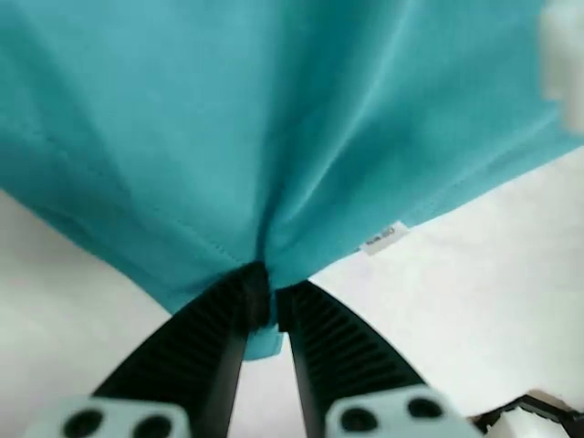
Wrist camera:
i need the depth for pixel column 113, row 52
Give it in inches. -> 3.8in
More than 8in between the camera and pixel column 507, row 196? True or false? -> false
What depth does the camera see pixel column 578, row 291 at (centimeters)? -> 16.7cm
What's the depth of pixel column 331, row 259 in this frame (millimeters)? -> 126mm
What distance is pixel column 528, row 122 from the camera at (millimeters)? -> 114mm
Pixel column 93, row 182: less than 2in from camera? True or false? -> false
